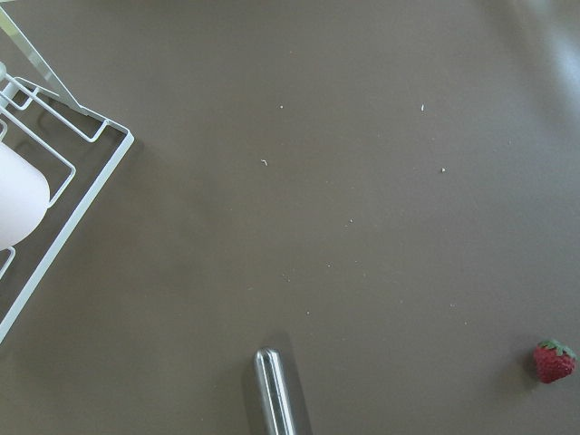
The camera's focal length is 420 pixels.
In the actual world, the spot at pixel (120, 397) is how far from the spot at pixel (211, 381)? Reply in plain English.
Straight-line distance, the spot at pixel (120, 397) to the spot at pixel (211, 381): 74 mm.
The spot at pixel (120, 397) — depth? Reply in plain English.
Measured from the camera, the spot at pixel (120, 397) is 345 mm away.
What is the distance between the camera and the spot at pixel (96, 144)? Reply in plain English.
In this image, the depth of the spot at pixel (96, 144) is roughly 404 mm.
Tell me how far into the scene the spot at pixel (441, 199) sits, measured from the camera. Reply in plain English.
In this image, the depth of the spot at pixel (441, 199) is roughly 411 mm.
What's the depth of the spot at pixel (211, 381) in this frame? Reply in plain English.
The depth at the spot at pixel (211, 381) is 352 mm.
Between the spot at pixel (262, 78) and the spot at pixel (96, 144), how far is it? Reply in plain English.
The distance of the spot at pixel (96, 144) from the spot at pixel (262, 78) is about 177 mm.
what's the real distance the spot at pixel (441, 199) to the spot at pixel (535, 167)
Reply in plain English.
Taking depth into account, the spot at pixel (441, 199) and the spot at pixel (535, 167) are 108 mm apart.
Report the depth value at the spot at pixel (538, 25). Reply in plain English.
In this image, the depth of the spot at pixel (538, 25) is roughly 478 mm.
